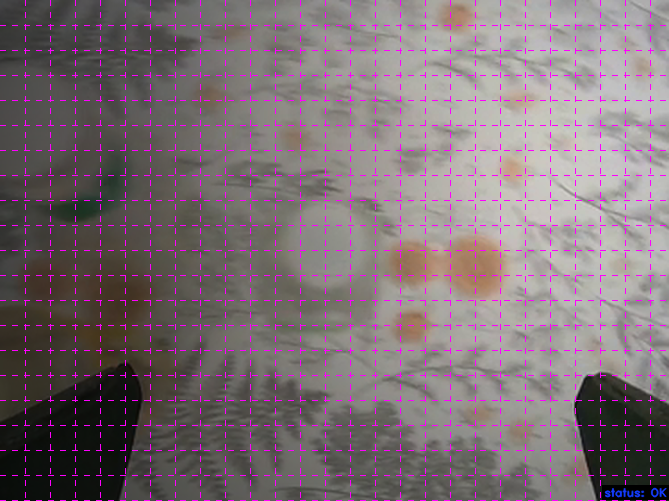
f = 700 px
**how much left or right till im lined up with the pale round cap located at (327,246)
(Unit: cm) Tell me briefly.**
Estimate: 1.3 cm to the left.

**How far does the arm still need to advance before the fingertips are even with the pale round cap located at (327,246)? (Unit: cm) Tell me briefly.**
About 10.6 cm, forward only.

